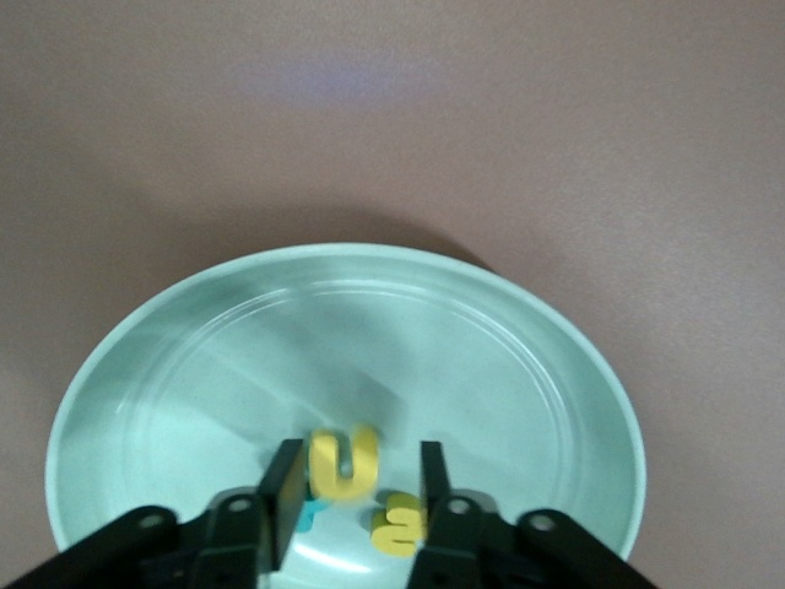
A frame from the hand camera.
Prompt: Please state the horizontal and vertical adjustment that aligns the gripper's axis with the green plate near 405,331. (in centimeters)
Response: 1.4 centimetres right, 4.9 centimetres up

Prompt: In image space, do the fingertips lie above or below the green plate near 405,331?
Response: below

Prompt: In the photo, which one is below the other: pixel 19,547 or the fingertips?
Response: pixel 19,547

